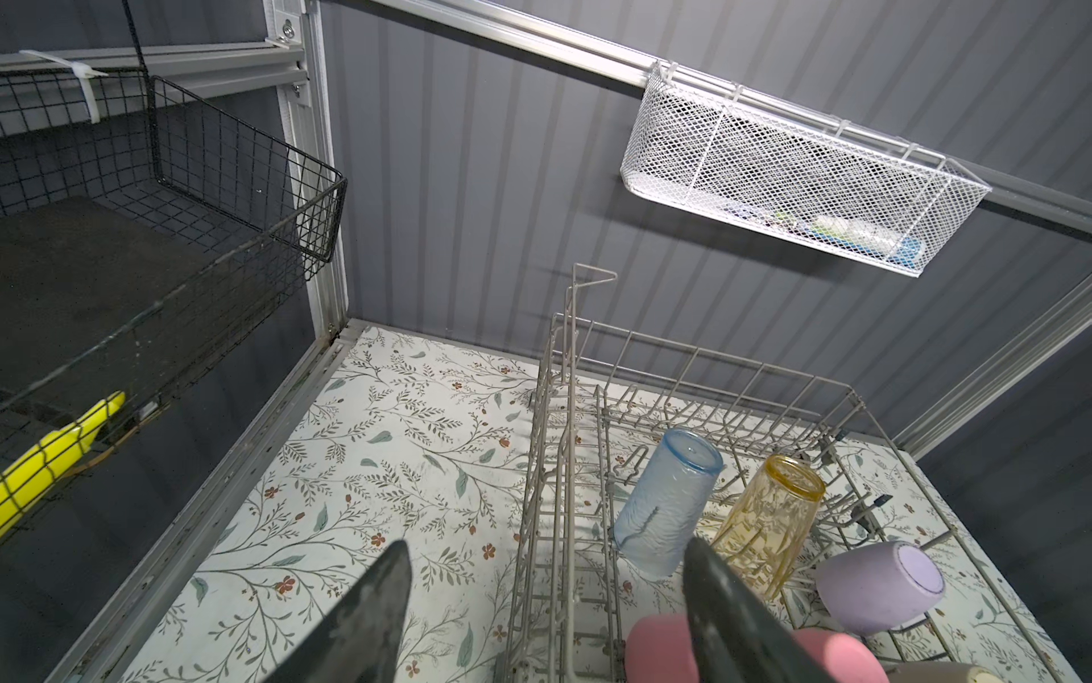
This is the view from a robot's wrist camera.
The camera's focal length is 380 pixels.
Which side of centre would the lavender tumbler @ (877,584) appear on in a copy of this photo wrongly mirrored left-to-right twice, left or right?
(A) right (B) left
A

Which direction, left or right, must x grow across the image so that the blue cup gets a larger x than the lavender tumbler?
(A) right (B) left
B

